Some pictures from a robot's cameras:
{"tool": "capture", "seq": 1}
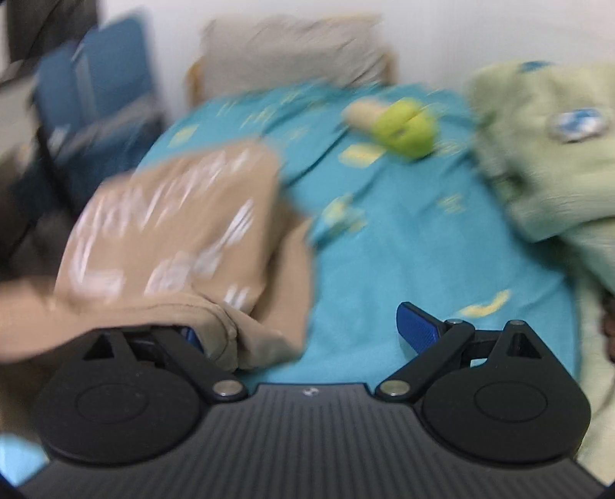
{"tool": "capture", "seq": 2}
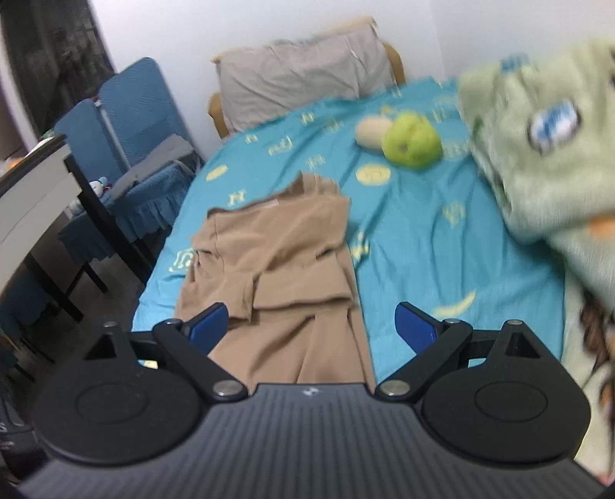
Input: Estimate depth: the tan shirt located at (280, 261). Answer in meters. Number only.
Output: 0.37
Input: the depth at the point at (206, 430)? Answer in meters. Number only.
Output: 0.04
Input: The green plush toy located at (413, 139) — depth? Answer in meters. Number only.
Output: 0.50
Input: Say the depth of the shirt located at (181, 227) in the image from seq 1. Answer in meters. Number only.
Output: 0.24
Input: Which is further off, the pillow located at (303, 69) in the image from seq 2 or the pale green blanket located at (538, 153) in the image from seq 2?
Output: pillow
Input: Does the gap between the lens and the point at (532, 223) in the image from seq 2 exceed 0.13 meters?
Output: yes
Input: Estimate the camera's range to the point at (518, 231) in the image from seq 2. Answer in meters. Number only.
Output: 0.28
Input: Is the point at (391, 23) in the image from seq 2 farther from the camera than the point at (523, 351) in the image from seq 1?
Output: yes
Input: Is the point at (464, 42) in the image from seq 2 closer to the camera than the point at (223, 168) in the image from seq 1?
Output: no
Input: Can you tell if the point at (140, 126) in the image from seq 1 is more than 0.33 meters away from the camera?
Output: yes
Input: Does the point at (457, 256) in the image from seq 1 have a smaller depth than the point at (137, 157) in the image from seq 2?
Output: yes
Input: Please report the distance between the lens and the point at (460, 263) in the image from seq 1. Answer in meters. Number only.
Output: 0.27
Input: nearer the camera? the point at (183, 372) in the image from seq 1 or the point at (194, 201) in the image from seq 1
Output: point at (183, 372) in the image from seq 1
